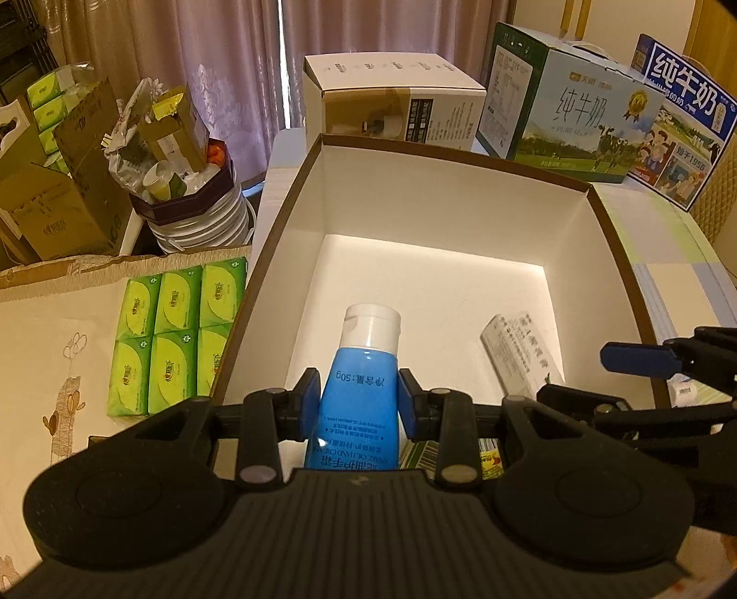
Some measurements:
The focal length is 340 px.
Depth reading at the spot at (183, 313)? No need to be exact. 50 cm
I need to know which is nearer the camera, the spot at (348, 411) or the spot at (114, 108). the spot at (348, 411)
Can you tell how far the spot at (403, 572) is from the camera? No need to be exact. 4 cm
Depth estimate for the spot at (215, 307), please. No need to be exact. 51 cm
